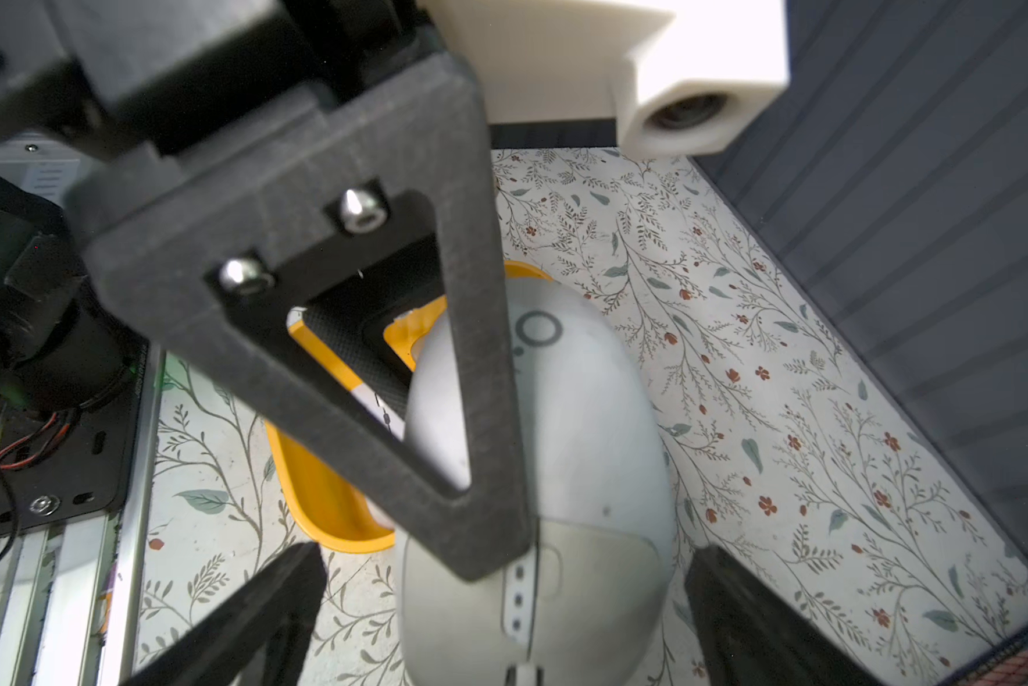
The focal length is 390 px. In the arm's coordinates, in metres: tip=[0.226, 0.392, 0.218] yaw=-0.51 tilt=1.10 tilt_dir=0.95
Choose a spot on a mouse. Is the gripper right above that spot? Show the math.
Mouse: pixel (573, 484)
Where the gripper would land: (513, 565)
Error right in the picture ≈ 0.007 m
Error up in the picture ≈ 0.011 m
Picture right, in the arm's axes = (cos(yaw), sin(yaw)) = (cos(-0.51), sin(-0.51)) = (0.873, -0.488)
Picture up, in the arm's axes = (-sin(yaw), cos(yaw)) = (0.488, 0.873)
Move = error right × picture right + error up × picture up = 0.007 × (0.873, -0.488) + 0.011 × (0.488, 0.873) = (0.011, 0.006) m
Target = tip + move = (0.226, 0.392) + (0.011, 0.006) = (0.237, 0.398) m
Length of the move = √(0.011² + 0.006²) = 0.013 m
Lined up (within 0.02 m)? 0.013 < 0.02, so yes
